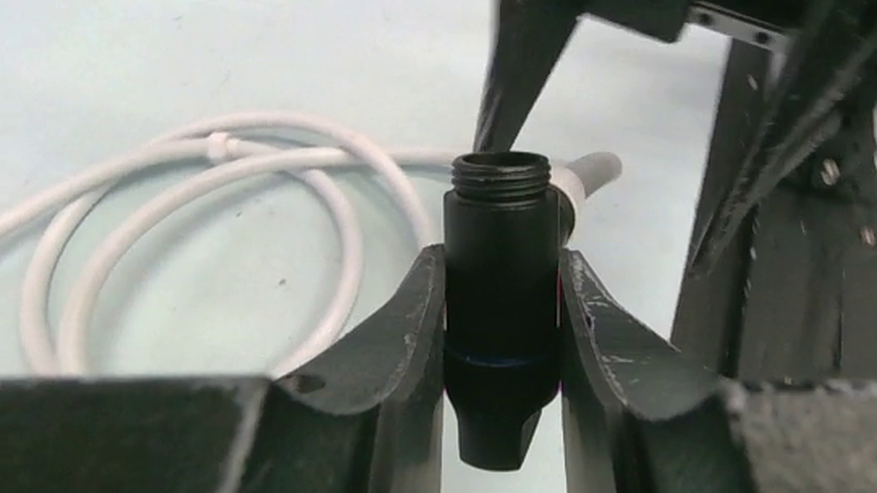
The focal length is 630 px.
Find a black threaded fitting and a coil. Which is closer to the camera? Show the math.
Black threaded fitting: at (500, 293), depth ≈ 12.9 cm
Coil: at (159, 196), depth ≈ 42.9 cm
Depths: 12.9 < 42.9
Closer: black threaded fitting
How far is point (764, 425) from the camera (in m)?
0.037
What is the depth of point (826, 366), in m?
0.391
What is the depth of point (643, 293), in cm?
42.1
